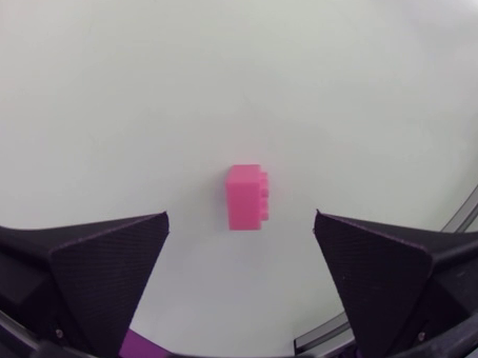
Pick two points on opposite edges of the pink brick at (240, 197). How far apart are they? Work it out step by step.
Actual span ≈ 2.5 cm
Edge pixels: (225, 197), (267, 197)
Span in pixels = 267 − 225 = 42 px
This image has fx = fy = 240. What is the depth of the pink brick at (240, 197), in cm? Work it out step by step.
Distance = focal length × actual span ÷ span in pixels = 240 × 2.5 ÷ 42 = 14.3 cm
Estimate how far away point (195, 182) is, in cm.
16.7
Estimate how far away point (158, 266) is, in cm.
19.4
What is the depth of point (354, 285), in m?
0.073
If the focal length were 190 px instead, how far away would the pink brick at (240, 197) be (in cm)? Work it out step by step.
Distance = focal length × actual span ÷ span in pixels = 190 × 2.5 ÷ 42 = 11.3 cm
